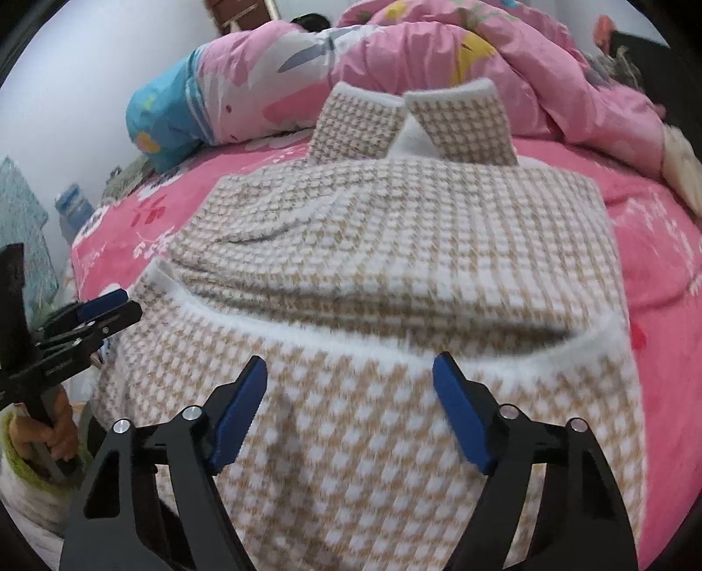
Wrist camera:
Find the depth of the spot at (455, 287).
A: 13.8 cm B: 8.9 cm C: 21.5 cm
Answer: A
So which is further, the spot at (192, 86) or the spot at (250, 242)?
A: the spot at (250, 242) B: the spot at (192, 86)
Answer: B
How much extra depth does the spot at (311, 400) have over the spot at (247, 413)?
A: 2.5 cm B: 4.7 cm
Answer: B
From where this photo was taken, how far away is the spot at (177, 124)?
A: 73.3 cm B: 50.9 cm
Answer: B
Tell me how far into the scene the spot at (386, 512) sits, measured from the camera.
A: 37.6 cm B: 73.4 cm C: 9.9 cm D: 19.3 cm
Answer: C
